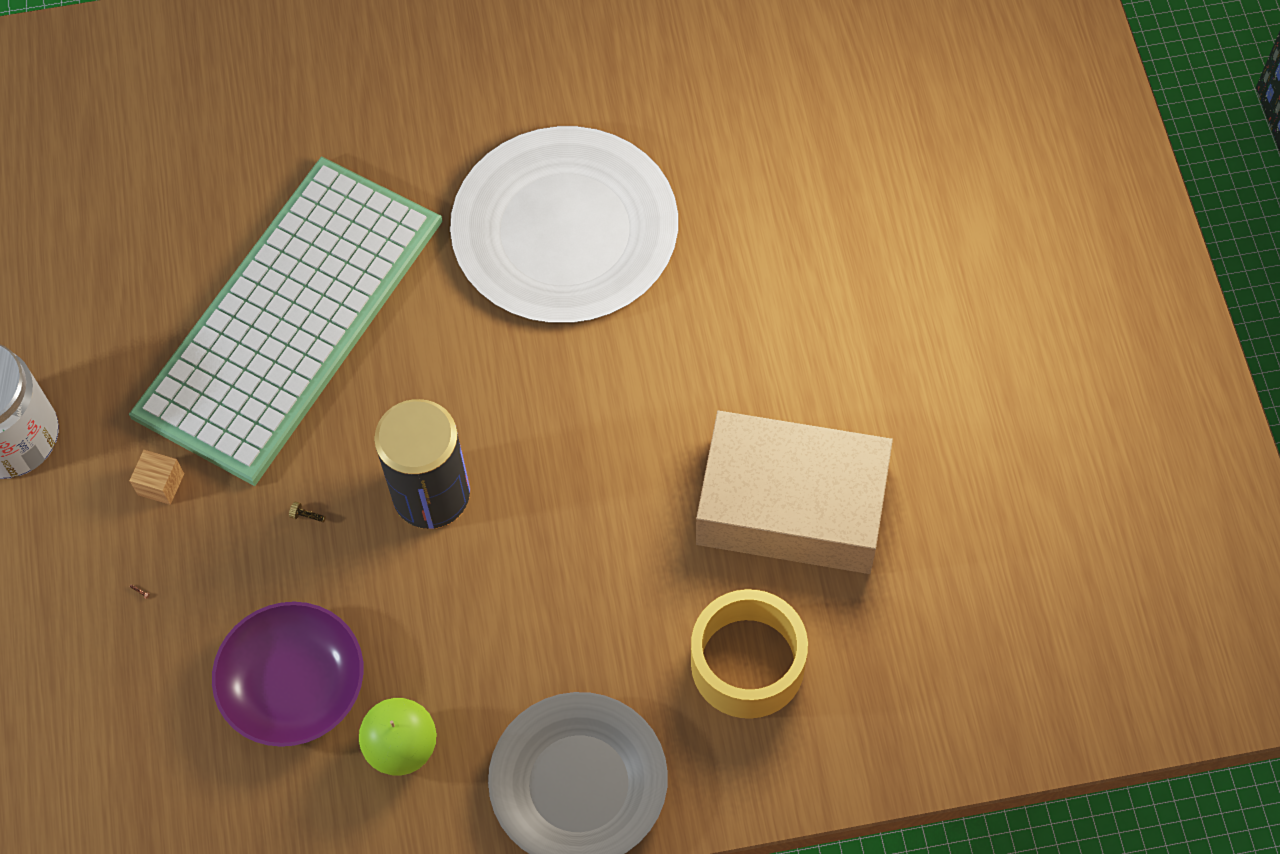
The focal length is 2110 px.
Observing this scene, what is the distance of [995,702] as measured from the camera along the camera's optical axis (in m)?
1.708

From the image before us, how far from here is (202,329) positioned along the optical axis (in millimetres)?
1850

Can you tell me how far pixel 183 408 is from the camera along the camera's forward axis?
182.1 centimetres

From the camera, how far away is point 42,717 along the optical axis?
5.636 ft

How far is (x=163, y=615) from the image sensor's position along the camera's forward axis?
69.06 inches

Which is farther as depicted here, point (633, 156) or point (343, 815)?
point (633, 156)

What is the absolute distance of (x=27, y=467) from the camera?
5.903 ft

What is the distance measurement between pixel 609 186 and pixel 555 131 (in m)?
0.073

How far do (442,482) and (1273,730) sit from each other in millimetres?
698

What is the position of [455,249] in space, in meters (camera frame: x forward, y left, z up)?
(1.882, 0.165, 0.158)

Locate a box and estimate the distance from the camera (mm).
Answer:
(793, 492), 1729 mm

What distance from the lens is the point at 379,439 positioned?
1.685 metres

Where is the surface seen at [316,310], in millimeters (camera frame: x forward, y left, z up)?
(1856, 285, 103)

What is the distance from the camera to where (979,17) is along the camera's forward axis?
1999 mm

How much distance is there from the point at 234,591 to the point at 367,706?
154 millimetres

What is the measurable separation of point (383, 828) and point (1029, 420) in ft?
2.116

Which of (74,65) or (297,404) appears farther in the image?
(74,65)

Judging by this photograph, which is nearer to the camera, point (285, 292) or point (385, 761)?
point (385, 761)
